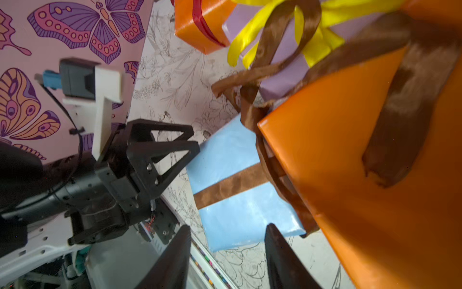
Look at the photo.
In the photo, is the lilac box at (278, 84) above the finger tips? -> Yes.
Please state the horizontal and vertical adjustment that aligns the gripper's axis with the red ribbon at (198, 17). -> Left by 44 millimeters / up by 133 millimeters.
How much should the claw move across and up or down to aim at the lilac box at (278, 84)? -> Right by 52 millimeters / up by 62 millimeters.
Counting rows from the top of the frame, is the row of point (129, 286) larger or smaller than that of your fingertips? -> Larger.
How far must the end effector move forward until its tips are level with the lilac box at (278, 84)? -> 112 millimeters.
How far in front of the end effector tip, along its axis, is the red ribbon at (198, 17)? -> 222 millimeters.
